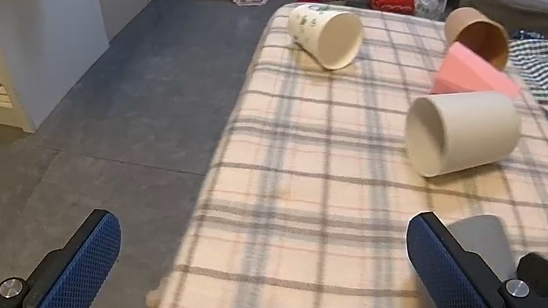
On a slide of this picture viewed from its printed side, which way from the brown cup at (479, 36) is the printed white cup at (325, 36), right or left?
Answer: Left.
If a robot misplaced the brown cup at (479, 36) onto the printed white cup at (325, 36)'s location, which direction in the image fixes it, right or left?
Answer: Right.
